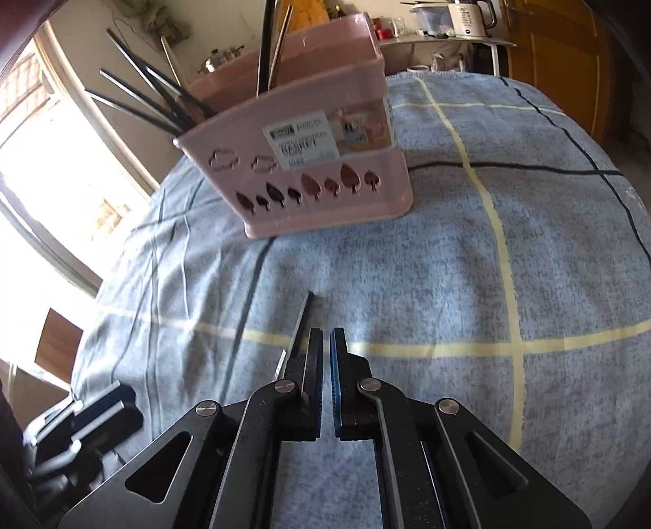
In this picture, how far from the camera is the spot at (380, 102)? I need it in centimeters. roughly 10.9 centimeters
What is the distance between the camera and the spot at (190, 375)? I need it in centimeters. roughly 15.6 centimeters
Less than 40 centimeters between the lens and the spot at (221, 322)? yes
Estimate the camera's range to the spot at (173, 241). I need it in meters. roughly 0.267 meters
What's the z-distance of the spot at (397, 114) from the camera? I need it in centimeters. roughly 25.8 centimeters
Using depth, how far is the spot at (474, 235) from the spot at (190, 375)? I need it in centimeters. roughly 21.9 centimeters
